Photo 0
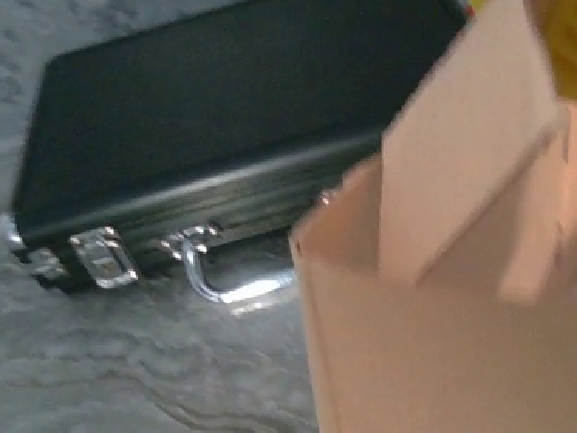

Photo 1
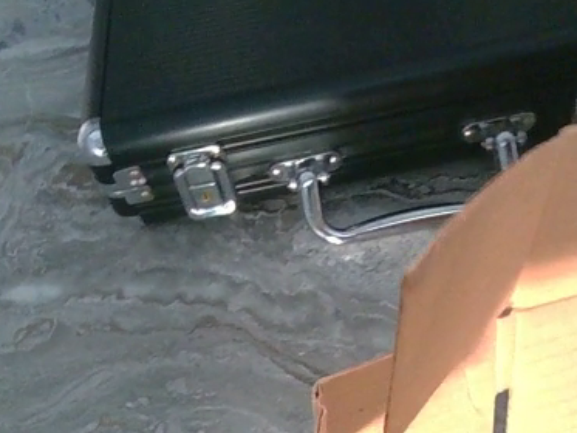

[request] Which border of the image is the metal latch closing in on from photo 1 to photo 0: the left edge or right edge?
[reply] left edge
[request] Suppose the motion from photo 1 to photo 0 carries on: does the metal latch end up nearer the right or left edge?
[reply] left
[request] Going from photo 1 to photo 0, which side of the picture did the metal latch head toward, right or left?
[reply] left
